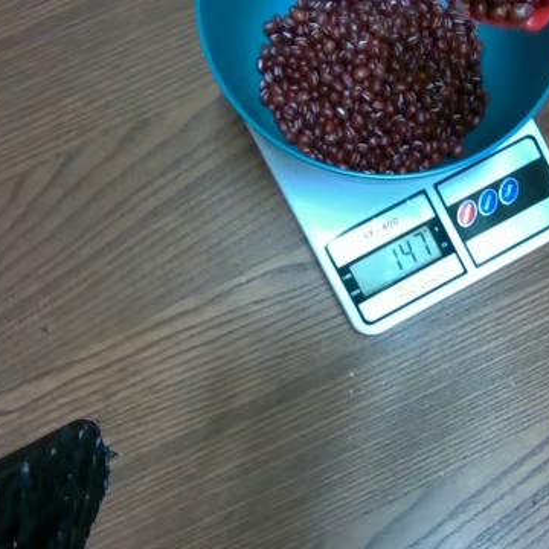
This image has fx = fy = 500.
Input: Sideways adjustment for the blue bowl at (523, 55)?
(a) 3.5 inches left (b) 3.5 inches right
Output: b
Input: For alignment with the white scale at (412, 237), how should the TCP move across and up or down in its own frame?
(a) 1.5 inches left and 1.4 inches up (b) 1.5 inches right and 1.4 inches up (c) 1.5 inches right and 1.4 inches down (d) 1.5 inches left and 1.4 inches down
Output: c
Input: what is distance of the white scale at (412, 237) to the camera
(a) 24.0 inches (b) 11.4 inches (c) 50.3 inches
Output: b
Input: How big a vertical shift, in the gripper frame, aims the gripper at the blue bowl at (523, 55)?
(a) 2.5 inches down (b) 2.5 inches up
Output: b
